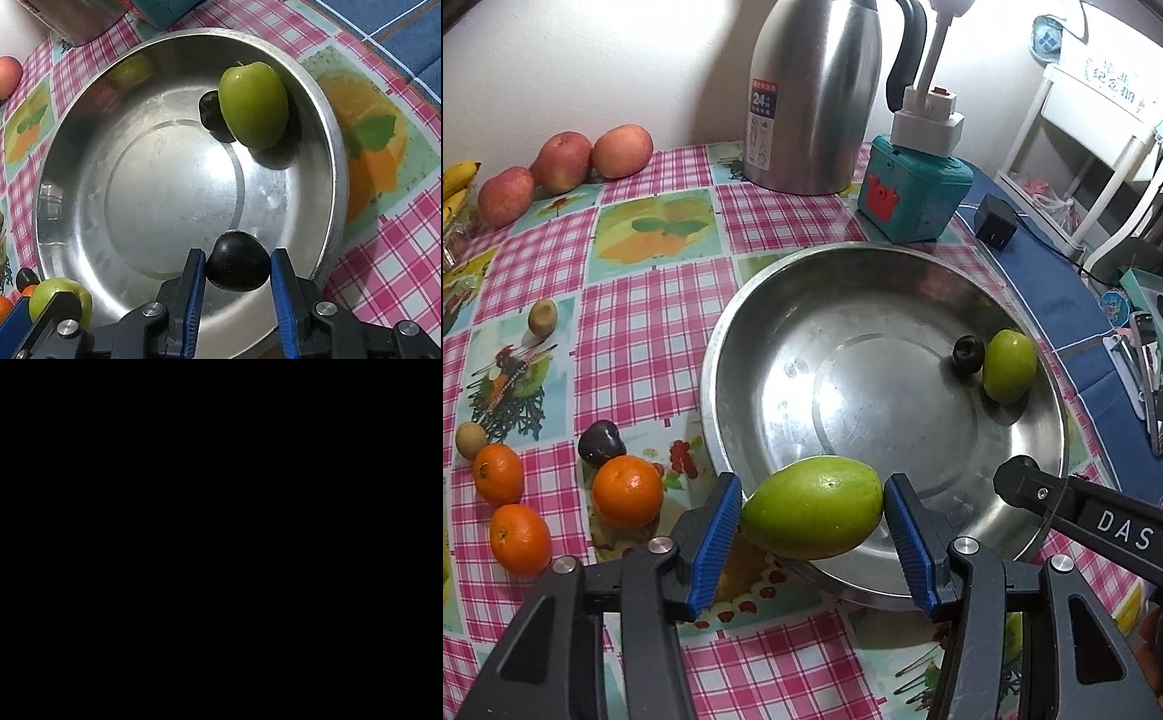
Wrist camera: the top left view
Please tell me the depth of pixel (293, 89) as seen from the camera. It's roughly 148 mm from the lens.
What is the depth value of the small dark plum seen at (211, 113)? Roughly 172 mm.
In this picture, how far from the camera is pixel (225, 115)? The depth is 154 mm.
